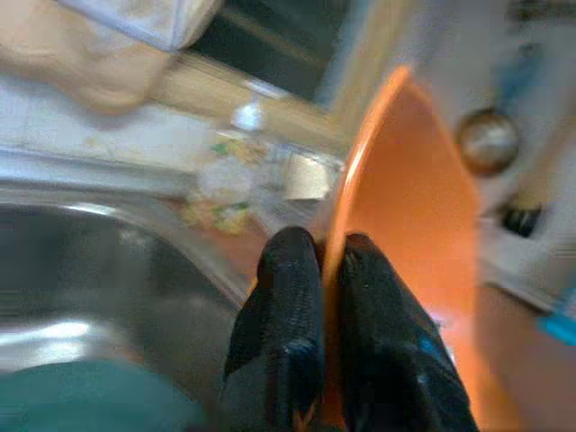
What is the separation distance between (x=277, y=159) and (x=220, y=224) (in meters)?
0.191

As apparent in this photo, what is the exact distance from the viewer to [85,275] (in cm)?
37.3

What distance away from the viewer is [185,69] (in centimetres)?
49.3

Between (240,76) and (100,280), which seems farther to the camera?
(240,76)

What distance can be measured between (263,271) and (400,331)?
2.9 cm

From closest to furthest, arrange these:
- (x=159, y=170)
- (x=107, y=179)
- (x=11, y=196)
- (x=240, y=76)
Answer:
1. (x=11, y=196)
2. (x=107, y=179)
3. (x=159, y=170)
4. (x=240, y=76)

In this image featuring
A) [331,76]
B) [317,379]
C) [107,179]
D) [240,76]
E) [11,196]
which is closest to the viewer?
[317,379]

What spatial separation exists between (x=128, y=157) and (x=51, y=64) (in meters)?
0.136

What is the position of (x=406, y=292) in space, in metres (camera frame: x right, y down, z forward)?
(0.023, 0.015, 0.071)

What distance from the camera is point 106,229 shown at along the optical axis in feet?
1.222

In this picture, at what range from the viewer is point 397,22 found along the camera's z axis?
0.708 meters

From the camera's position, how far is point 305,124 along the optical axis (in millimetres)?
687

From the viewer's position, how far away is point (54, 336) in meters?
0.360

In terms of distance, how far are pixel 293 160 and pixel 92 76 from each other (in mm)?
286

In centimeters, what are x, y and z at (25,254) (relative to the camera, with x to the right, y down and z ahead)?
(-25.1, 3.6, 34.1)

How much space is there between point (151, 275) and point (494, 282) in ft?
2.135

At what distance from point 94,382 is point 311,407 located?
298 mm

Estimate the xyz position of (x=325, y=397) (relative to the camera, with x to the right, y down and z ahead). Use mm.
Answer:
(7, 36, 72)

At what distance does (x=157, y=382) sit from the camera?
1.037 feet

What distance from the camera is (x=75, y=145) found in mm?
420

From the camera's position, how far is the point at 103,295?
1.251 feet

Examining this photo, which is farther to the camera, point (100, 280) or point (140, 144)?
point (140, 144)

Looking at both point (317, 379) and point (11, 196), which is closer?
point (317, 379)
